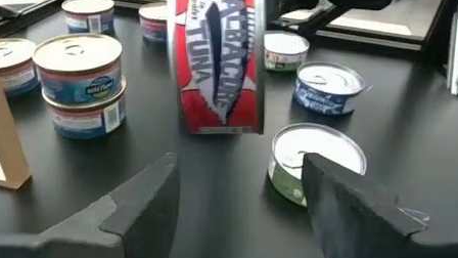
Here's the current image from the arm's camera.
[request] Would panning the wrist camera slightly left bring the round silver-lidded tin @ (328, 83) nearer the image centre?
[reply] no
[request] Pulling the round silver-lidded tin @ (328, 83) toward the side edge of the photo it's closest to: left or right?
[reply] right
